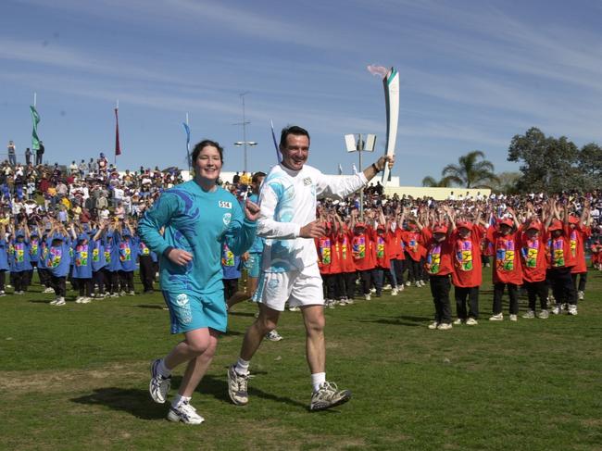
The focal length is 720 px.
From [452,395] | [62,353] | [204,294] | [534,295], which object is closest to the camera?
[204,294]

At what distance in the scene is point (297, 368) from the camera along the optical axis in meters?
8.24

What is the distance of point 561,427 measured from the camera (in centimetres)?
564

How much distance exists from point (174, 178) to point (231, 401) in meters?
39.4

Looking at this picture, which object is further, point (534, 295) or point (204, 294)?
point (534, 295)

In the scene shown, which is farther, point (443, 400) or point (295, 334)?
point (295, 334)

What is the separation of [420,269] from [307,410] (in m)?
15.7

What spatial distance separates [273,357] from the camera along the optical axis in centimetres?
912

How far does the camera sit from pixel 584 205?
14219 mm

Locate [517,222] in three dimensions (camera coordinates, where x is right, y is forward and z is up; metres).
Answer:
(4.05, 13.48, 0.05)

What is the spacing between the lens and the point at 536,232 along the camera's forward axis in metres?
13.0

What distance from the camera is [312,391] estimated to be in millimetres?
6734

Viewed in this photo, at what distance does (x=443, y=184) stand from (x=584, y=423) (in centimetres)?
5698

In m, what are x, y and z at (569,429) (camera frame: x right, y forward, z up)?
(2.08, 5.58, -1.58)

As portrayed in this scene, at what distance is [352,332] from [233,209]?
237 inches

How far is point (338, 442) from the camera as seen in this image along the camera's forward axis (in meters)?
5.29

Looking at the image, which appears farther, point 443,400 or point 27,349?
point 27,349

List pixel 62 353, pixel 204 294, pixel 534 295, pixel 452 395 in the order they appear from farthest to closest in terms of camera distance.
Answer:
pixel 534 295, pixel 62 353, pixel 452 395, pixel 204 294

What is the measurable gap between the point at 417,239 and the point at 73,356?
13.3 metres

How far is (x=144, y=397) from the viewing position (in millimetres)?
6824

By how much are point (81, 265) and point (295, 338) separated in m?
9.08

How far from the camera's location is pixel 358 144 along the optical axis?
21.5 metres

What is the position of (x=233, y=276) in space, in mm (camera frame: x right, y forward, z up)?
(-1337, 14328, -1015)
